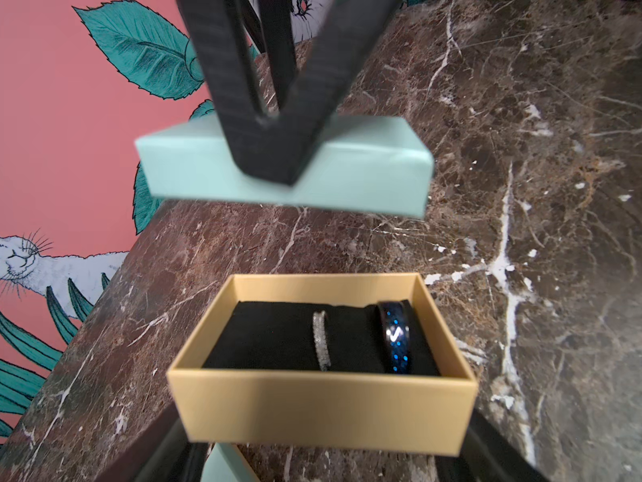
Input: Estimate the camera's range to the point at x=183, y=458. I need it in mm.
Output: 77 mm.
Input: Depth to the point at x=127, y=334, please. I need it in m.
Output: 0.414 m.
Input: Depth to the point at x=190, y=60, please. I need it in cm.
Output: 59.7 cm.
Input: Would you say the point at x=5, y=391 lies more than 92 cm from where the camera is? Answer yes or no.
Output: No.
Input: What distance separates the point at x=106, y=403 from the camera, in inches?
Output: 14.5 in.
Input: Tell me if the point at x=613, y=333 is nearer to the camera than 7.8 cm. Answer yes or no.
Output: No.
